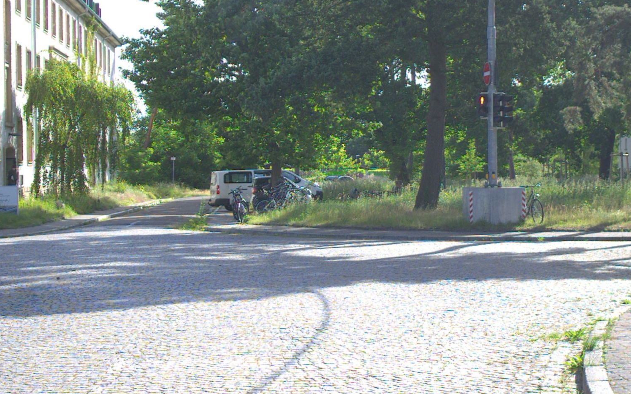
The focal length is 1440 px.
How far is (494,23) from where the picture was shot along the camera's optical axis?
4127 centimetres

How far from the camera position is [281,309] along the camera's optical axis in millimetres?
16134

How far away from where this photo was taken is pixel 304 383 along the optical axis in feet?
34.3

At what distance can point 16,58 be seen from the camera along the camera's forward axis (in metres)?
62.7

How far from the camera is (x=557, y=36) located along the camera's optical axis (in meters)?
38.8

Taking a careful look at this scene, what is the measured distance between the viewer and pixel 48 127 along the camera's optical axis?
2802 inches

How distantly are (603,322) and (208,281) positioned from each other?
22.5 ft

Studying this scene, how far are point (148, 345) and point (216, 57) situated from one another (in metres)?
42.5

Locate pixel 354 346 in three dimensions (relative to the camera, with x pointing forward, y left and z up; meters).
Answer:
(12.72, -0.35, -1.32)

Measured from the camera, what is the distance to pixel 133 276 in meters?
21.2

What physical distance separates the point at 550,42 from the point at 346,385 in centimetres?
3563

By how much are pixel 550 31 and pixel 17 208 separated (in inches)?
742

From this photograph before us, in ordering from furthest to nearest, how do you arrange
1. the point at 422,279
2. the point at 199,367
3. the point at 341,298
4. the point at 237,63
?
the point at 237,63, the point at 422,279, the point at 341,298, the point at 199,367

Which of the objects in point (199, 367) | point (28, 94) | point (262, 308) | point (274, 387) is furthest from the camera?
point (28, 94)

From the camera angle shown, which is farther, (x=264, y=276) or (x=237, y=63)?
(x=237, y=63)

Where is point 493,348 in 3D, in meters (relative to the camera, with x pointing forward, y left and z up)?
(12.80, -1.59, -1.34)

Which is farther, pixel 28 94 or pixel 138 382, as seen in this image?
pixel 28 94

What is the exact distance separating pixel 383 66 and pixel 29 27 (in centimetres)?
3084

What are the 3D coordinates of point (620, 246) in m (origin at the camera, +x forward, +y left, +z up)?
(28.37, -6.02, -0.97)

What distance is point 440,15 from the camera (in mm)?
41036

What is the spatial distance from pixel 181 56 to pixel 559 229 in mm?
25369

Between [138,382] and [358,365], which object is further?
[358,365]

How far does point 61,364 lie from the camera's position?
38.1 ft
